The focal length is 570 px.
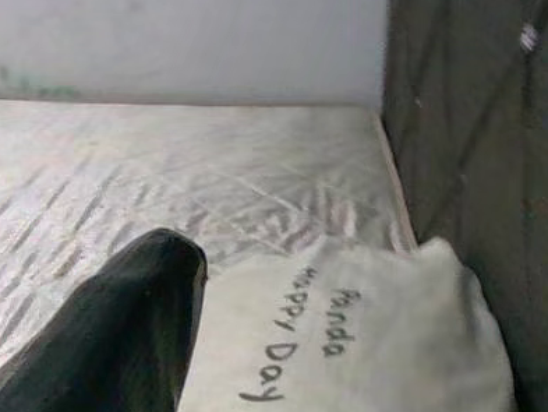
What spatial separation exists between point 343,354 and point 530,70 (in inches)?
9.65

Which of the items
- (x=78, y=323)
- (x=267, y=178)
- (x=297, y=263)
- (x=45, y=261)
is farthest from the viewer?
(x=267, y=178)

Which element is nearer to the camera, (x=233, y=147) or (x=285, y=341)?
(x=285, y=341)

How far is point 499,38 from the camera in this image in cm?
46.2

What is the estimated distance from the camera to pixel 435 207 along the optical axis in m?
0.680

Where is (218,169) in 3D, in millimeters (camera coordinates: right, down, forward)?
(-94, -63, 1014)

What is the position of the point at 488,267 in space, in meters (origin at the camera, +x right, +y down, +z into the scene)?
(0.188, 0.053, 0.476)

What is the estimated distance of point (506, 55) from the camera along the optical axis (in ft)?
1.460

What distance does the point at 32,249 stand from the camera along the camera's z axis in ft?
2.695

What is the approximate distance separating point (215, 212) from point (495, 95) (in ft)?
1.687

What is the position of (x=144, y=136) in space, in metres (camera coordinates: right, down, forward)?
(-0.248, -0.134, 1.148)

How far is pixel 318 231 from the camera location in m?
0.838

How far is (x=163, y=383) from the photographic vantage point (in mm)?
84

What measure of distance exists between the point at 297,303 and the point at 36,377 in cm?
39.7

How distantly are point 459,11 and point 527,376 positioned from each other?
39.1 cm

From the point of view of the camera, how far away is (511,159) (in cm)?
42.8

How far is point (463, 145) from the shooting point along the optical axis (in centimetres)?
56.5

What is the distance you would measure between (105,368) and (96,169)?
1.003 metres

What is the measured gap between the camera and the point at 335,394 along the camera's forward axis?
0.370 m

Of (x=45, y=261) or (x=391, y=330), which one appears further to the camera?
(x=45, y=261)

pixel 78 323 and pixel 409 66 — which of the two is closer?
pixel 78 323

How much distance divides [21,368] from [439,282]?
0.436 metres

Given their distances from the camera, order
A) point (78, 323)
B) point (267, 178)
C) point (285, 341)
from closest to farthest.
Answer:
point (78, 323) → point (285, 341) → point (267, 178)
